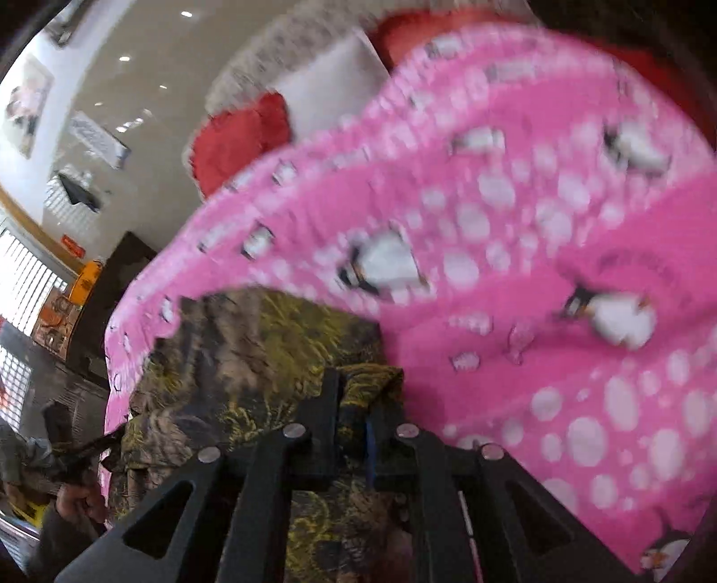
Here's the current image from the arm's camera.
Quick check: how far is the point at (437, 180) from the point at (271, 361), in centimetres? Straight line: 15.5 centimetres.
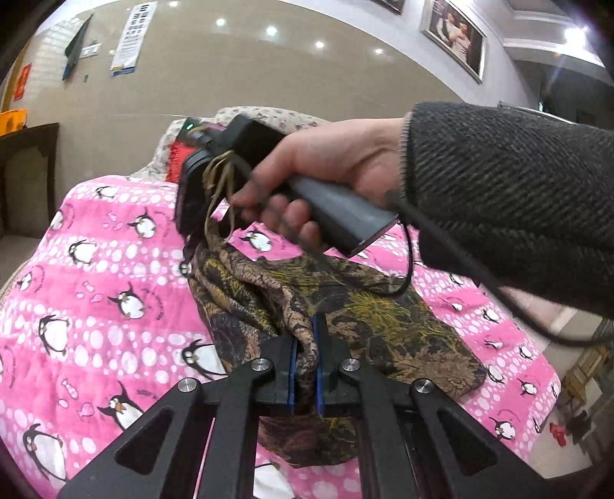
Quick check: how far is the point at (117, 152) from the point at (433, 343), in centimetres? Straight line: 163.0 centimetres.
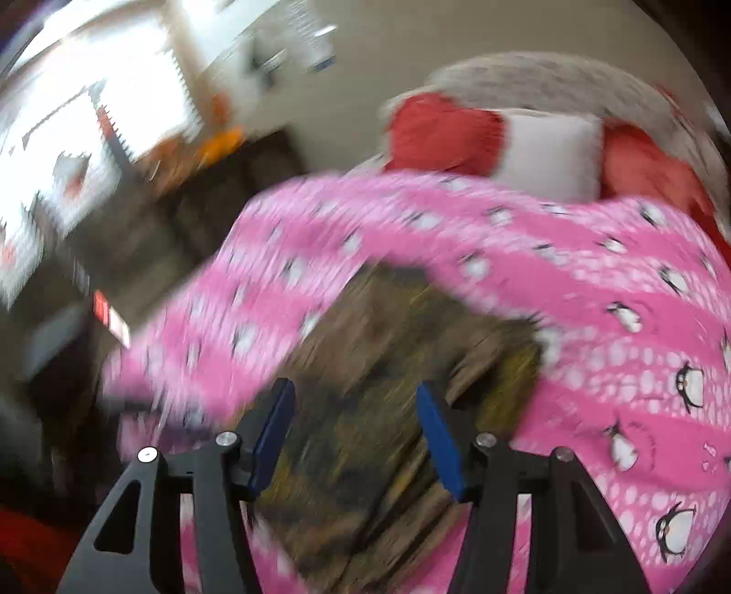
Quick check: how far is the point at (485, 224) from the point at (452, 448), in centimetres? Straight line: 35.2 centimetres.
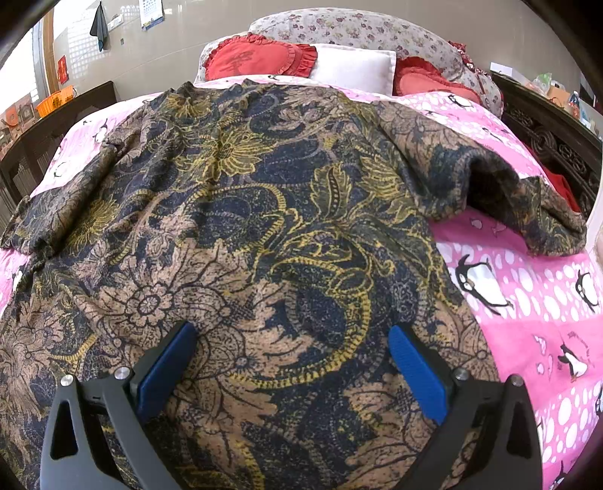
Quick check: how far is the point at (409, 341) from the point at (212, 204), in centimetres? Straight line: 14.3 centimetres.
